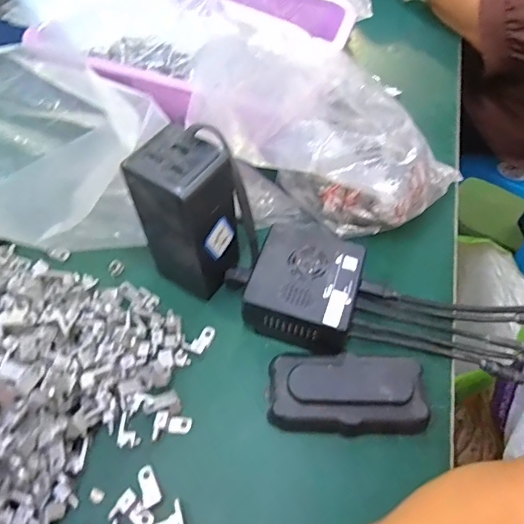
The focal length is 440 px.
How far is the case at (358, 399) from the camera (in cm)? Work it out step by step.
Endpoints: (269, 394), (425, 397)
True span ≈ 10.7 cm
Span in pixels = √((425 − 269)² + (397 − 394)²) = 156 px
Distance from the camera = focal length × true span / span in pixels = 440 × 10.7 / 156 = 30.2 cm
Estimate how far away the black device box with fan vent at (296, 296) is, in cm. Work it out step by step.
Endpoints: (323, 226), (285, 342)
True span ≈ 9.3 cm
Span in pixels = √((323 − 285)² + (342 − 226)²) = 122 px
Distance from the camera = focal length × true span / span in pixels = 440 × 9.3 / 122 = 33.5 cm
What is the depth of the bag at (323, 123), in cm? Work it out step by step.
Endpoints: (207, 43), (428, 208)
True span ≈ 24.6 cm
Span in pixels = √((428 − 207)² + (208 − 43)²) = 276 px
Distance from the camera = focal length × true span / span in pixels = 440 × 24.6 / 276 = 39.2 cm
